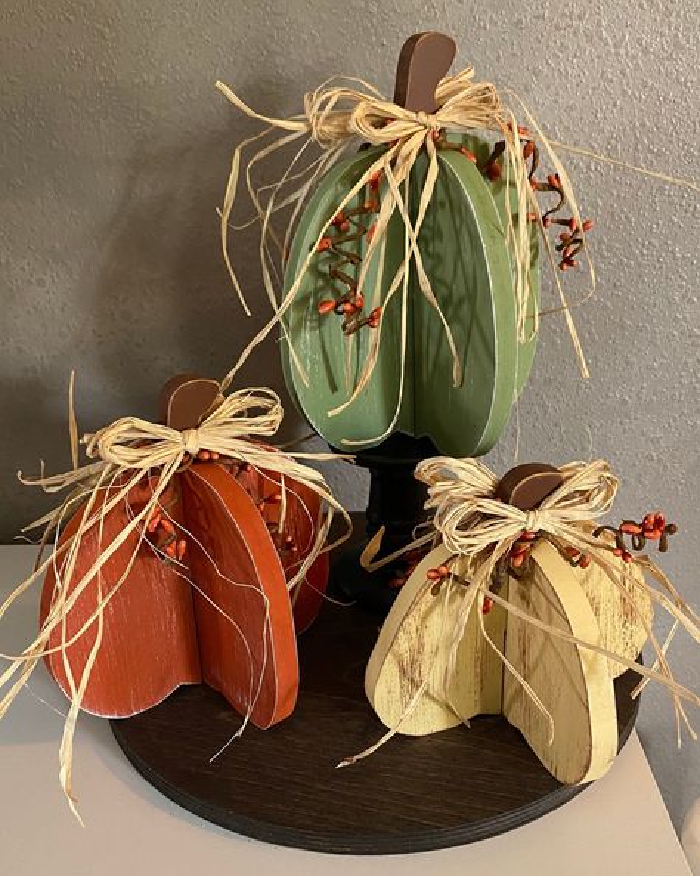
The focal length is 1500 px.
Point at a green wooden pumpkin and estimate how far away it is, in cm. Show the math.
Location: (427, 349)
Endpoints: (380, 440), (454, 136)
Span in pixels = sqrt((454 - 380)**2 + (440 - 136)**2) = 313 px
Actual span ~ 20.3 cm
Depth = focal length * actual span / span in pixels = 1500 * 20.3 / 313 = 97.3 cm
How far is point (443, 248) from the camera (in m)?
0.966
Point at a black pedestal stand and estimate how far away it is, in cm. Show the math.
Location: (389, 514)
Endpoints: (361, 604), (409, 436)
Span in pixels = sqrt((409 - 361)**2 + (604 - 436)**2) = 175 px
Actual span ~ 12.5 cm
Depth = focal length * actual span / span in pixels = 1500 * 12.5 / 175 = 107.1 cm
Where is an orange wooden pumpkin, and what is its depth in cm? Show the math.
Location: (192, 591)
Endpoints: (104, 715), (272, 449)
Span in pixels = sqrt((272 - 104)**2 + (715 - 449)**2) = 315 px
Actual span ~ 20.1 cm
Depth = focal length * actual span / span in pixels = 1500 * 20.1 / 315 = 95.7 cm
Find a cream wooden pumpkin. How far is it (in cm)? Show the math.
Location: (522, 649)
Endpoints: (371, 658), (634, 658)
Span in pixels = 634 - 371 = 263 px
Actual span ~ 16.3 cm
Depth = focal length * actual span / span in pixels = 1500 * 16.3 / 263 = 93.0 cm
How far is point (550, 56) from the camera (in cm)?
108.7
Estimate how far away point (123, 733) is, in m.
0.966
